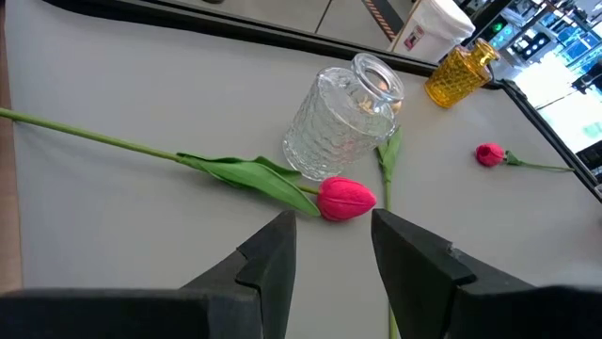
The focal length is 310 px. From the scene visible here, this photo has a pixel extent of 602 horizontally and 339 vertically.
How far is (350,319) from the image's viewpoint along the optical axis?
21.3cm

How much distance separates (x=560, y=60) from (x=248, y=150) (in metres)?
5.715

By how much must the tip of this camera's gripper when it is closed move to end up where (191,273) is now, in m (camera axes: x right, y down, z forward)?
(-0.075, 0.039, 0.065)

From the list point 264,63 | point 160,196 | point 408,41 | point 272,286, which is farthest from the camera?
point 408,41

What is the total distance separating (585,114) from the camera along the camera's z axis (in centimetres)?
332.1

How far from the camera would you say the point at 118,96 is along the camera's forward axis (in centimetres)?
21.6

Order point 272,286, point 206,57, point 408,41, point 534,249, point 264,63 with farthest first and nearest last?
1. point 408,41
2. point 534,249
3. point 264,63
4. point 206,57
5. point 272,286

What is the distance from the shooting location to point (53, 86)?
19.3 centimetres

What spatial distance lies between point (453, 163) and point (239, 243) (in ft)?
1.086

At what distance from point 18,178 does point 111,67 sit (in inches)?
4.28

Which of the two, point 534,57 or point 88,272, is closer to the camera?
point 88,272

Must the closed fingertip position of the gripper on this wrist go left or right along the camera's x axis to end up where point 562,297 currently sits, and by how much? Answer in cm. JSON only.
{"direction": "right", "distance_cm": 2.0}

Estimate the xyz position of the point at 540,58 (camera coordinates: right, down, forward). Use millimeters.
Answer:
(3533, -1695, 4493)

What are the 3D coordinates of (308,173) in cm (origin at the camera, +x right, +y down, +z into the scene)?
(0.4, 0.1, 26.5)

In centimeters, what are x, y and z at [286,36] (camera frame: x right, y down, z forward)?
(-1.9, -15.4, 34.3)

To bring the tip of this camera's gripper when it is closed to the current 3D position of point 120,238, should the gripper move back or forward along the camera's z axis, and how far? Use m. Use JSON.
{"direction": "forward", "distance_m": 0.055}

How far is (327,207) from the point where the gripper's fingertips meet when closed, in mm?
133

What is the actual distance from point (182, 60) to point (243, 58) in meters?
0.065

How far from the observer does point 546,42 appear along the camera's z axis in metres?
4.441

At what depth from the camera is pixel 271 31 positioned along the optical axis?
331 mm

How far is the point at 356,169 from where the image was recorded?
0.308 metres

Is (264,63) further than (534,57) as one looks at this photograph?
No

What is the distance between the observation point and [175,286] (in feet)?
0.546

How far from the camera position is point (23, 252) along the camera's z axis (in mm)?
140

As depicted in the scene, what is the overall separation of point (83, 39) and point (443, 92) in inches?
18.39

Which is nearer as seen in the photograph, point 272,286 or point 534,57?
point 272,286

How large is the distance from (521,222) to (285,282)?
1.466ft
